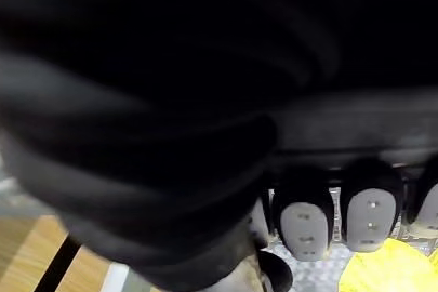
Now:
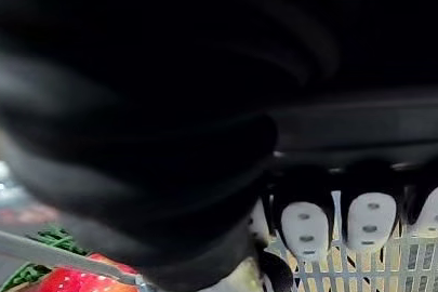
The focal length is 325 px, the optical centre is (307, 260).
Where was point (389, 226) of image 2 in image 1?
on the gripper
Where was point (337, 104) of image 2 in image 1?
on the gripper
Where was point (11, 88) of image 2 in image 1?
on the gripper
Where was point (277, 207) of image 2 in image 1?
on the gripper
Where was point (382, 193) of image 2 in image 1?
on the gripper
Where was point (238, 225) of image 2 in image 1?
on the gripper
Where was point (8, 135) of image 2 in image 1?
on the gripper
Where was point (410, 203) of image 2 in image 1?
on the gripper
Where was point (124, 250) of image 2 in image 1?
on the gripper
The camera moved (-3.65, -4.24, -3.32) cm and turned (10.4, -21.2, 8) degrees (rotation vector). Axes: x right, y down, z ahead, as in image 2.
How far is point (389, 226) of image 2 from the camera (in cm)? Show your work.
Match in image 1: it moves with the camera, so can't triangulate
Depth by eye: about 8.6 cm
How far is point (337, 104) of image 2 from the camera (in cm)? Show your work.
Match in image 1: it moves with the camera, so can't triangulate
Depth by eye: about 6.3 cm
